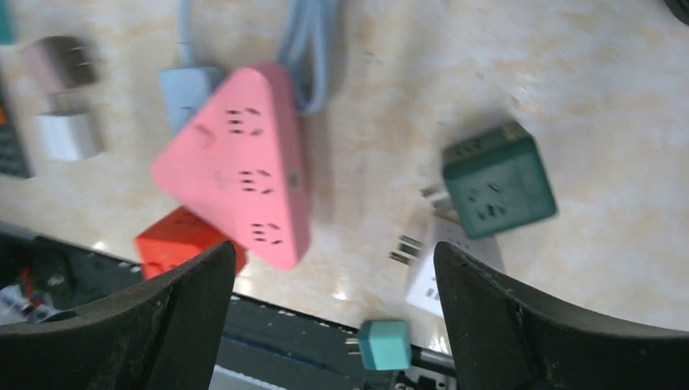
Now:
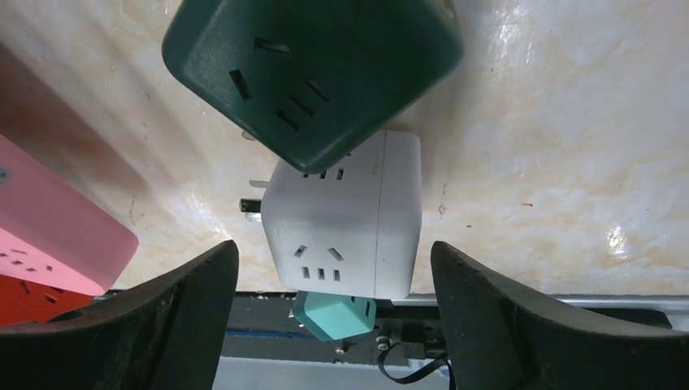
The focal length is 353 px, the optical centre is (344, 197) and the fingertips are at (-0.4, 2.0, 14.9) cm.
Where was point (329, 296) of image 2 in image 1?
[395, 328]
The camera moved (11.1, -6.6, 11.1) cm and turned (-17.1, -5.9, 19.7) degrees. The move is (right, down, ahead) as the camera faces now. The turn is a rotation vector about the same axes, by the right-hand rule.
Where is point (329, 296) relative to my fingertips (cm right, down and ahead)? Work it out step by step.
Same point in image 1: (395, 328)
Lens distortion: small
With the camera's turn undone = (395, 328) rotated by (17.1, 5.9, -19.7) degrees = (451, 191)
Parallax in x = 451 - 329 = 122 px
Pixels from centre = 451 - 344 = 107 px
Depth = (focal length * move right - pixels from centre * move ahead) / parallax = (353 * 11.1 - 107 * 11.1) / 122 = (3918.3 - 1187.7) / 122 = 2730.6 / 122 = 22.4 cm
Right of the camera = (x - centre x) * depth / focal length = (329 - 344) * 22.4 / 353 = -1.0 cm
Down from the camera = (y - centre y) * depth / focal length = (296 - 197) * 22.4 / 353 = 6.3 cm
From the fingertips = (right, down, depth) - fingertips = (-1.0, 6.3, 22.4) - (-0.4, 2.0, 14.9) = (-0.6, 4.3, 7.5) cm
Would the fingertips close on that exact spot? no
